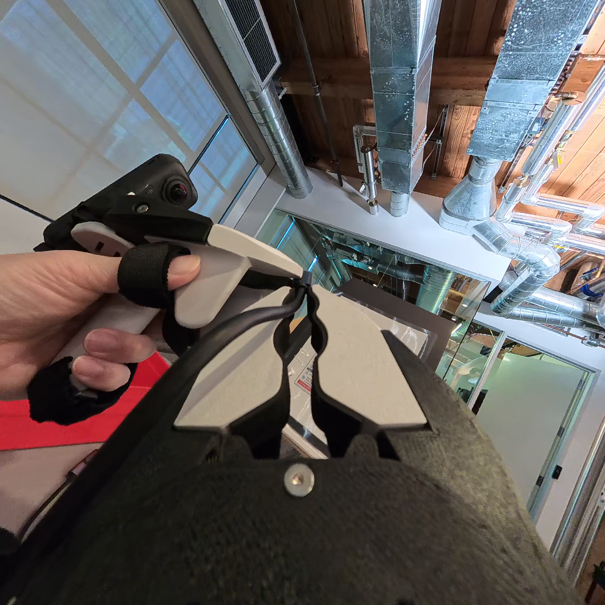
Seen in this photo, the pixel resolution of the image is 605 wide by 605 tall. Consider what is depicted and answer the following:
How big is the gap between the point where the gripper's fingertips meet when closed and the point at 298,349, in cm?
41.8

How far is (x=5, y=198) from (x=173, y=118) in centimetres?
158.2

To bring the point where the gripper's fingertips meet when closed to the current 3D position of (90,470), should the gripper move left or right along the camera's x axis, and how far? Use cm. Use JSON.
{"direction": "left", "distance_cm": 4.2}

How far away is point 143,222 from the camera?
13.8cm

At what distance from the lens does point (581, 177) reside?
2.271 metres

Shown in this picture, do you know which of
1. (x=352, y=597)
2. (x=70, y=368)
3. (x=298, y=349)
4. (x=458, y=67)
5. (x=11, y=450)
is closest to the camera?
(x=352, y=597)

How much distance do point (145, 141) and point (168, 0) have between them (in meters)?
1.090

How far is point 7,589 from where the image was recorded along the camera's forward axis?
0.041 meters

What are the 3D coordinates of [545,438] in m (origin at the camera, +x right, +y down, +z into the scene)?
(2.963, 1.659, 3.089)

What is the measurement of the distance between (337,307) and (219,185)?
3.746m

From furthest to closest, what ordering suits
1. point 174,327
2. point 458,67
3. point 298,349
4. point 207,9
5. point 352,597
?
point 458,67
point 207,9
point 298,349
point 174,327
point 352,597

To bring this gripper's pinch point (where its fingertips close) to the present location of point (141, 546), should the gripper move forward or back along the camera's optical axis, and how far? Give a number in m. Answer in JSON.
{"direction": "back", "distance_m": 0.103}

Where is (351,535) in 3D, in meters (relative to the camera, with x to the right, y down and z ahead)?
(0.008, 0.040, 0.043)

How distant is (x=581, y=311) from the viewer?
2661mm

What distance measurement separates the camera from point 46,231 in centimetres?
17.1

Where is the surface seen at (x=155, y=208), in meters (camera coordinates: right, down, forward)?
(-0.079, -0.051, 0.137)

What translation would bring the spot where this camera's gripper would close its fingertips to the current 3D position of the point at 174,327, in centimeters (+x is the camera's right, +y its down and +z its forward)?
(-8.0, 2.3, 1.7)

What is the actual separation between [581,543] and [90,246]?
524.4 centimetres

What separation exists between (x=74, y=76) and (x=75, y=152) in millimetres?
538

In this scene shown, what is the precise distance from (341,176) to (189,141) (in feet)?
6.311

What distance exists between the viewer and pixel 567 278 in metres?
3.268

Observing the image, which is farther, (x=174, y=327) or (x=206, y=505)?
(x=174, y=327)

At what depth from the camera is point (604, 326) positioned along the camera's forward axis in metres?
2.345

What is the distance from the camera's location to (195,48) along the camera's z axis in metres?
2.431

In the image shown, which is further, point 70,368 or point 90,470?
point 70,368

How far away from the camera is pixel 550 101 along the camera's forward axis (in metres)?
1.486

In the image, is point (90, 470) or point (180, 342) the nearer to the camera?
point (90, 470)
